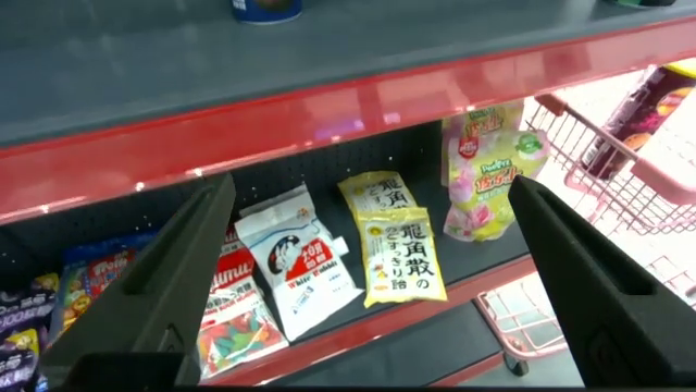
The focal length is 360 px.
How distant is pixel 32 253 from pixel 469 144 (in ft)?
2.40

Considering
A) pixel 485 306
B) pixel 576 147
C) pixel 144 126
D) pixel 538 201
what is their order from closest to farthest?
pixel 538 201 < pixel 144 126 < pixel 576 147 < pixel 485 306

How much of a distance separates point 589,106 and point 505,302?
0.62m

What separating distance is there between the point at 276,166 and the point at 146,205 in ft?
0.76

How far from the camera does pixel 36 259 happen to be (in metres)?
0.59

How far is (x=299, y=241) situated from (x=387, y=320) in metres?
0.19

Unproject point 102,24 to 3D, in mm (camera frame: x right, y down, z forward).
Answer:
(-225, -166, 325)

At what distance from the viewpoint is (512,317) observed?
0.96 metres

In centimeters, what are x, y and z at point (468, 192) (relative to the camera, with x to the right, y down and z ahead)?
(19.9, -2.0, 58.9)

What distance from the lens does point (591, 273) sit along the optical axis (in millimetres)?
83

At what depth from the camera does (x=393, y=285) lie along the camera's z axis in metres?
0.57

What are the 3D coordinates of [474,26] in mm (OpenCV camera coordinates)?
(105, -146, 291)

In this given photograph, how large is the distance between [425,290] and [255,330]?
0.881 ft

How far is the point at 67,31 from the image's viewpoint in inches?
12.42

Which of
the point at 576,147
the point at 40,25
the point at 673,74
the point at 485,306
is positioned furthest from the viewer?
the point at 485,306

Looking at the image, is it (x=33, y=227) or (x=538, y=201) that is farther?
(x=33, y=227)

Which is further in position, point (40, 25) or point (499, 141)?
point (499, 141)

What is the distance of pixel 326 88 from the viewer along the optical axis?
0.789 ft

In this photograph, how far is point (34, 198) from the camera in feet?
0.67

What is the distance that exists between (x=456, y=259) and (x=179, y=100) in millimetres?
533

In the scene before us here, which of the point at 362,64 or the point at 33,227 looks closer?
the point at 362,64

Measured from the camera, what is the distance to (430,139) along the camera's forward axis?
760 mm

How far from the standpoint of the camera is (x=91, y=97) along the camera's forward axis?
231 millimetres
